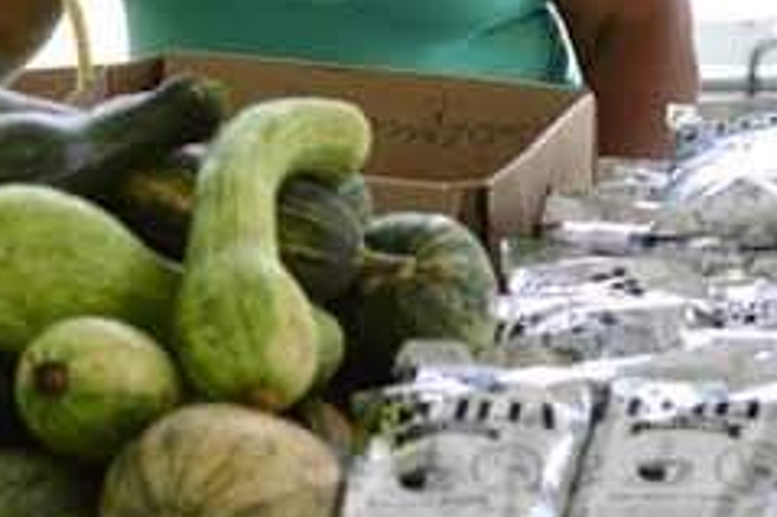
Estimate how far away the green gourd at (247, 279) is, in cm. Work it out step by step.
Edge pixels: (303, 97), (235, 404)
True size ≈ 17.7 cm
Size in pixels = √((303 − 235)² + (404 − 97)²) = 314 px
Focal length ≈ 3330 px
Depth = focal length × true size ÷ size in pixels = 3330 × 17.7 ÷ 314 = 187.7 cm
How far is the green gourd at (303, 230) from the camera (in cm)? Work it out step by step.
Edge pixels: (110, 197), (365, 245)
True size ≈ 15.6 cm
Size in pixels = √((365 − 110)² + (245 − 197)²) = 259 px
Depth = focal length × true size ÷ size in pixels = 3330 × 15.6 ÷ 259 = 200.6 cm
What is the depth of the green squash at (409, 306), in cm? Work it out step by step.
Edge pixels: (384, 214), (383, 382)
True size ≈ 10.1 cm
Size in pixels = √((384 − 383)² + (382 − 214)²) = 168 px
Depth = focal length × true size ÷ size in pixels = 3330 × 10.1 ÷ 168 = 200.2 cm
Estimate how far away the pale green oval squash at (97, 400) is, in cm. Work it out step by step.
Edge pixels: (13, 394), (183, 393)
True size ≈ 9.4 cm
Size in pixels = √((183 − 13)² + (394 − 393)²) = 170 px
Depth = focal length × true size ÷ size in pixels = 3330 × 9.4 ÷ 170 = 184.1 cm
